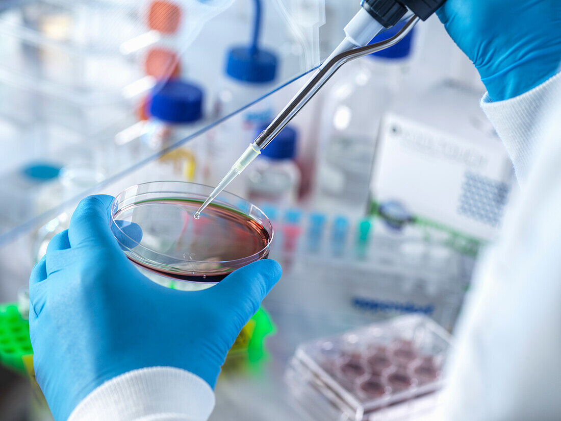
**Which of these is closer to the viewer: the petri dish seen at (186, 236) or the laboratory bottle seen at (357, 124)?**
the petri dish

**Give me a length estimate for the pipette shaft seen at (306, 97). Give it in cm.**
16.3 cm

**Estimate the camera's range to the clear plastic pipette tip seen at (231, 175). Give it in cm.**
50.3 cm

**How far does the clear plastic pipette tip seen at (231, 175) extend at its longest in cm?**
5.3 cm

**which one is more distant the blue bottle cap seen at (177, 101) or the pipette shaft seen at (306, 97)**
the blue bottle cap

